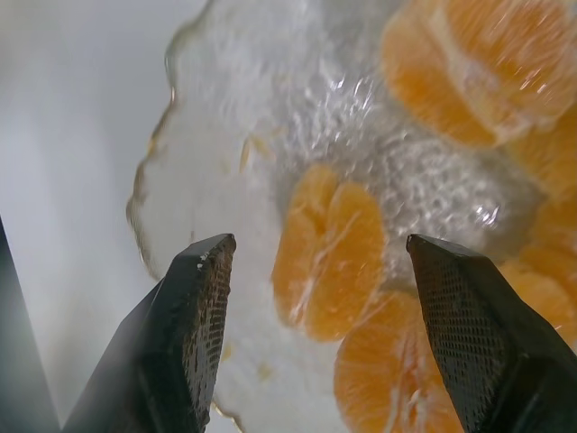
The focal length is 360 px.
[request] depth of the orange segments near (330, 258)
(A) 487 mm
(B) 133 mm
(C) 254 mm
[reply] (B)
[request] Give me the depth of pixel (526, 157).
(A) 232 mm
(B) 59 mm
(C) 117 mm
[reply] (C)
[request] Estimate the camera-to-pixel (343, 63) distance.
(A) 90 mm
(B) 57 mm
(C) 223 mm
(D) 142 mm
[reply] (D)
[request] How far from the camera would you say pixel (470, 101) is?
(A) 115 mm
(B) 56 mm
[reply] (A)
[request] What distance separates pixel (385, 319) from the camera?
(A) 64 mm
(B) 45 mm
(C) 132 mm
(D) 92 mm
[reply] (C)
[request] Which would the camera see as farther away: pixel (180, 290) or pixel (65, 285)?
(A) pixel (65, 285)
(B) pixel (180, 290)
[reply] (A)
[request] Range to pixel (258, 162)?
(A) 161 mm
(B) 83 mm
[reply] (A)
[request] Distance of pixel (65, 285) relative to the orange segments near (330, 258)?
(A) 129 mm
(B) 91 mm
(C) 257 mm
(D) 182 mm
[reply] (D)
